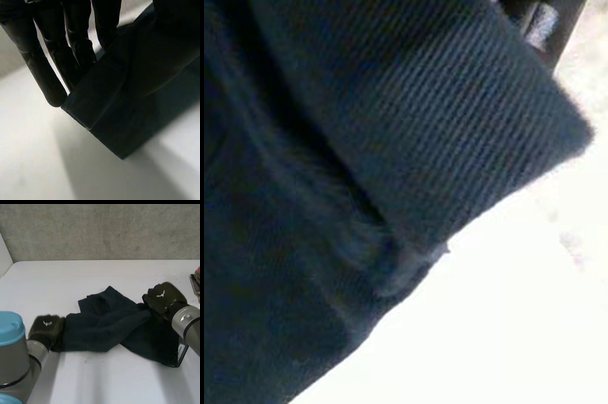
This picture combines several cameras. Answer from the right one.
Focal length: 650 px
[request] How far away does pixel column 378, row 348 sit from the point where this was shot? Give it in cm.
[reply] ~36.5 cm.
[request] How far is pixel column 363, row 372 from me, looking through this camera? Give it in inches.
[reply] ~13.6 in.
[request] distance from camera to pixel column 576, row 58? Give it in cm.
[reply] ~66.3 cm.
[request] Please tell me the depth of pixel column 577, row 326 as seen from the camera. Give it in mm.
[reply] ~621 mm.
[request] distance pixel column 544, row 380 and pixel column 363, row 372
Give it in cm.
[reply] ~20.8 cm.
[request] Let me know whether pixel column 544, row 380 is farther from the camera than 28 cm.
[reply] Yes.
